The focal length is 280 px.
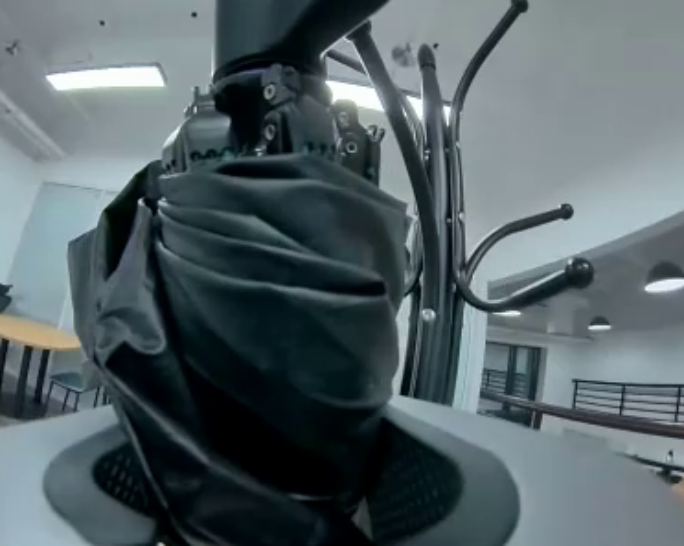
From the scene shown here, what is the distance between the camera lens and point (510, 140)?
254.3cm

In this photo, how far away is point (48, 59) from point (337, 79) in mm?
3452

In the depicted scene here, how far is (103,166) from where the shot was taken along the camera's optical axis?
2.453 meters

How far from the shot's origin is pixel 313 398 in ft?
0.270

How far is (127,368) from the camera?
0.058m

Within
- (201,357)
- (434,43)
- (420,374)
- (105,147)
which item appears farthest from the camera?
(105,147)

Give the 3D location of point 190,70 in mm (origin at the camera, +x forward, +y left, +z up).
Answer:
(2100, 1444, 2079)

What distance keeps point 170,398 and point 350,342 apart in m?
0.057

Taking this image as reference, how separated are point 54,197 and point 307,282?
165.99 inches

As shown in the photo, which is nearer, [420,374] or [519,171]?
[420,374]

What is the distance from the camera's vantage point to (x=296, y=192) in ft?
0.272

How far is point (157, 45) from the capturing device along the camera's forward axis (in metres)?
1.809

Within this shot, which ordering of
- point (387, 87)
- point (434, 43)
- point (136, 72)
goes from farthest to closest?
1. point (434, 43)
2. point (136, 72)
3. point (387, 87)

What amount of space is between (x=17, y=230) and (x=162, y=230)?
4.425m

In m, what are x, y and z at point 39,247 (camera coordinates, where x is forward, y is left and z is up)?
(2.072, 3.569, 0.246)

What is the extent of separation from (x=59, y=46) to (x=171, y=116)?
1643 millimetres

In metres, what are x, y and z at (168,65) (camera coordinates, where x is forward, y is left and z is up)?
(2.000, 1.667, 2.149)

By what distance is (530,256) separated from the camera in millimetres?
2613

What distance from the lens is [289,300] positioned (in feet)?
0.259

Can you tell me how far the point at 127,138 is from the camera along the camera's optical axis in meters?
2.500

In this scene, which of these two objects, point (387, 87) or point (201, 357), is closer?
point (201, 357)

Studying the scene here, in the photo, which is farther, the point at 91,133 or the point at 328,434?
the point at 91,133

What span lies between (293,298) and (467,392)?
3.440m
